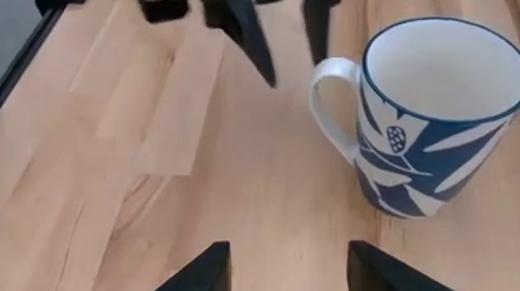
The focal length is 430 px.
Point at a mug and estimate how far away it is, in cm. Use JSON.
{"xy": [441, 78], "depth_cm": 25.6}
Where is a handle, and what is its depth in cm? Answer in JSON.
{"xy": [338, 67], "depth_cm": 25.6}
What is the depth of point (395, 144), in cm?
23.2
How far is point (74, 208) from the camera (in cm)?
32.4
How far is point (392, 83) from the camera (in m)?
0.25
